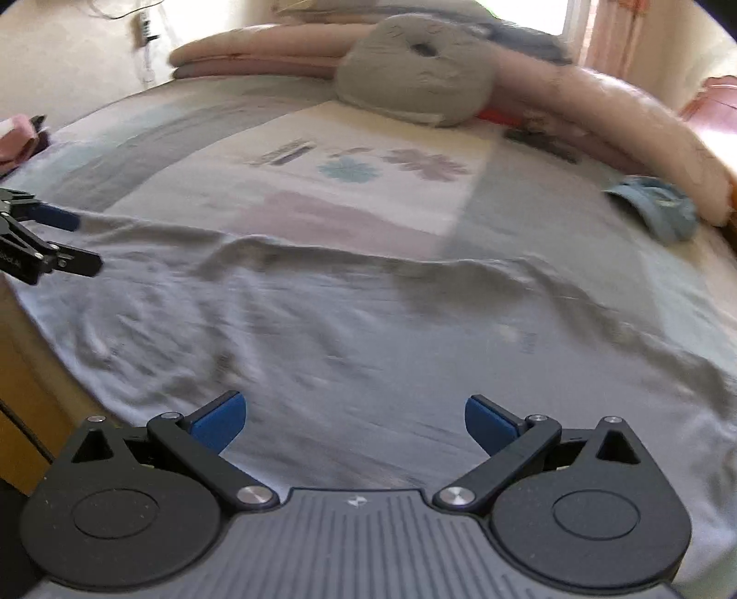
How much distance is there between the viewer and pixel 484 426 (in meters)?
0.113

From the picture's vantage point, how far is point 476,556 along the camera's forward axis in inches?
1.63

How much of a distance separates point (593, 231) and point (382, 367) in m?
0.315

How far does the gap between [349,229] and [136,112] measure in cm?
73.4

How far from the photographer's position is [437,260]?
0.816 ft

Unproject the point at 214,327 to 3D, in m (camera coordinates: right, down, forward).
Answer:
(-0.083, 0.005, 0.188)

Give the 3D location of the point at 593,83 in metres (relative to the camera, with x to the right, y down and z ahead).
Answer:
(0.535, -0.533, 0.498)

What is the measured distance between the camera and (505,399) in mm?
170

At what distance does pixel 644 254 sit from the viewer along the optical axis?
0.305 m

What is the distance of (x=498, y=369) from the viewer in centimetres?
18.3

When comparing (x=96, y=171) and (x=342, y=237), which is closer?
(x=342, y=237)

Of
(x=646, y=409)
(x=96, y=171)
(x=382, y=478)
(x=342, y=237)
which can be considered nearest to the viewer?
(x=382, y=478)

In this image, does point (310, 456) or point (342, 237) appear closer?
point (310, 456)

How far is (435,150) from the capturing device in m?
0.415

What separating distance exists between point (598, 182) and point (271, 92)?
0.662m

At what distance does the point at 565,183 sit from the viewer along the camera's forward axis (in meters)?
0.400

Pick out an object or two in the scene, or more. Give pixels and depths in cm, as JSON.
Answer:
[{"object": "garment", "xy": [369, 332], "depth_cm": 19.4}]

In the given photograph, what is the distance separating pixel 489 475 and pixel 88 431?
10.0cm
